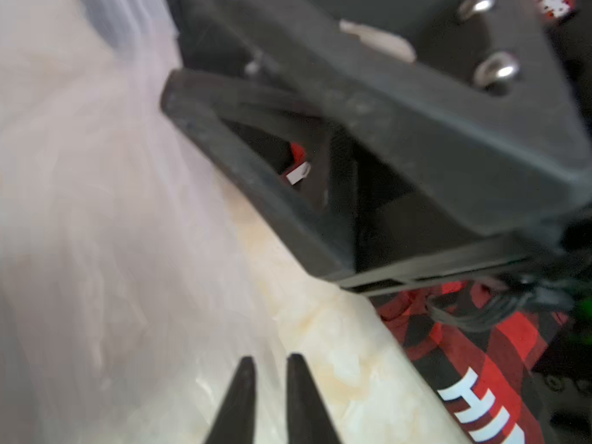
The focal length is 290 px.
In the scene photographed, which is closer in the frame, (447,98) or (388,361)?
(447,98)

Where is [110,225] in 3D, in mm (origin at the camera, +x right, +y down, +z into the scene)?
(-123, 2, 180)

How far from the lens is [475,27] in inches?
2.75

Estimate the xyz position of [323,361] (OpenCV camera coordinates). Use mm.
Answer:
(19, 94, 220)

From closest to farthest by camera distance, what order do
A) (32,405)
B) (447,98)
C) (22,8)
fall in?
(447,98) → (32,405) → (22,8)

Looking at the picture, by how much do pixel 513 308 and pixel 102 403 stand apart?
0.196m

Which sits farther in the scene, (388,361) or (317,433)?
(388,361)

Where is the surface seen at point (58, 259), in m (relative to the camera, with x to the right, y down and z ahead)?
(-0.143, 0.021, 0.161)

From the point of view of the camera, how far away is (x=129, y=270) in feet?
0.582

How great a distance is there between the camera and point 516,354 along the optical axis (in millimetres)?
277

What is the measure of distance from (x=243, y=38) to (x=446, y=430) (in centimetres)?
29.7

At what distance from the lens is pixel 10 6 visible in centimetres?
19.3

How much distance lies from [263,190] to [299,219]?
0.050 ft

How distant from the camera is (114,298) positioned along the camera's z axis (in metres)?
0.169

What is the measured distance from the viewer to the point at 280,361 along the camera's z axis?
204 millimetres

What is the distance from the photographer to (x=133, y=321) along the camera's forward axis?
0.557ft

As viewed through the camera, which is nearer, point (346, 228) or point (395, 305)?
point (346, 228)

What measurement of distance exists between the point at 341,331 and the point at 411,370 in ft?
0.229

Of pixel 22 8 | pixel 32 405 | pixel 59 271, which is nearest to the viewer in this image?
pixel 32 405

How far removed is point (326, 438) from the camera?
0.066 m

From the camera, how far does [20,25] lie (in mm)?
192

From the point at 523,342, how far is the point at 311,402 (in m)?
0.294

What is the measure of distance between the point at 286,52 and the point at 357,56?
0.043 feet
